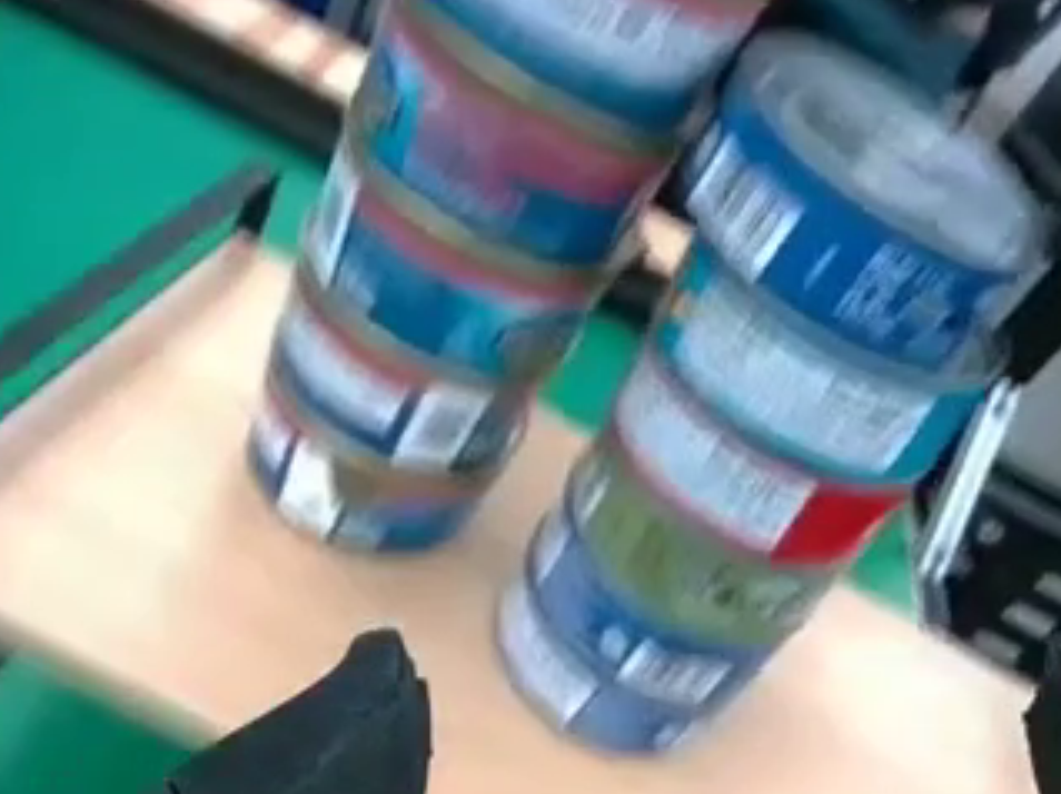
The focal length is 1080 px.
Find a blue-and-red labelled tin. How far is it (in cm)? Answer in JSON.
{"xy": [865, 211], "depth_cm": 22.4}
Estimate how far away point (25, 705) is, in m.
0.42
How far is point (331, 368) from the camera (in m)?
0.30
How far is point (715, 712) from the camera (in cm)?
34.0
